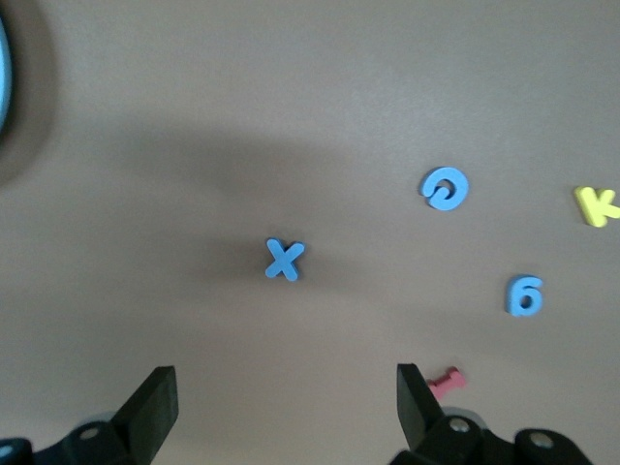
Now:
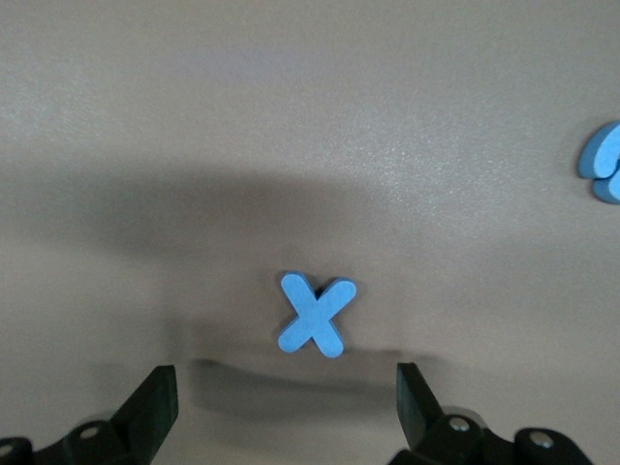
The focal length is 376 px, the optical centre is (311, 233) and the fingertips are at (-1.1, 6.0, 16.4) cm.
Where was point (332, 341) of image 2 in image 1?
[292, 273]
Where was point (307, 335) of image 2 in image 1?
[279, 269]
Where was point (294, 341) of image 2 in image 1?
[273, 272]
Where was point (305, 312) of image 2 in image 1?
[278, 258]
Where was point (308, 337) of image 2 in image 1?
[280, 270]
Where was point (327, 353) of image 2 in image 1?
[289, 278]
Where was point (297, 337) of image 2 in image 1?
[274, 270]
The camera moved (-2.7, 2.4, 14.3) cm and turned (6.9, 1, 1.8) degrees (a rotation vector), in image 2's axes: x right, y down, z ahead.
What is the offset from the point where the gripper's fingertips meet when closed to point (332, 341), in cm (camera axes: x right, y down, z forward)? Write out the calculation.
Same point in image 1: (292, 273)
Lens distortion: small
With the camera's turn undone = (292, 273) rotated by (-6.9, -1, -1.8) degrees = (287, 320)
Parallax in x = 287 − 332 = -45 px
Pixels from centre = 287 − 311 = -24 px
Depth = (focal length × move right − pixels from centre × move ahead) / parallax = (376 × (-2.7) − (-24) × 14.3) / (-45) = (-1015.2 − (-343.2)) / (-45) = -672 / (-45) = 14.9 cm
Right of the camera = (x − centre x) × depth / focal length = (332 − 311) × 14.9 / 376 = 0.8 cm
Down from the camera = (y − centre y) × depth / focal length = (341 − 233) × 14.9 / 376 = 4.3 cm
Offset = (right, down, depth) − fingertips = (0.8, 4.3, 14.9) − (-1.1, 6.0, 16.4) = (1.9, -1.7, -1.5) cm
Between the fingers? maybe
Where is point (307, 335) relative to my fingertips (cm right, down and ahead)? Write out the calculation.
Same point in image 1: (279, 269)
Lens distortion: small
With the camera's turn undone = (279, 269) rotated by (-6.9, -1, -1.8) degrees = (274, 317)
Parallax in x = 274 − 307 = -33 px
Pixels from centre = 274 − 311 = -37 px
Depth = (focal length × move right − pixels from centre × move ahead) / parallax = (376 × (-2.7) − (-37) × 14.3) / (-33) = (-1015.2 − (-529.1)) / (-33) = -486.1 / (-33) = 14.7 cm
Right of the camera = (x − centre x) × depth / focal length = (307 − 311) × 14.7 / 376 = -0.2 cm
Down from the camera = (y − centre y) × depth / focal length = (335 − 233) × 14.7 / 376 = 4.0 cm
Offset = (right, down, depth) − fingertips = (-0.2, 4.0, 14.7) − (-1.1, 6.0, 16.4) = (0.9, -2.0, -1.7) cm
Between the fingers? no
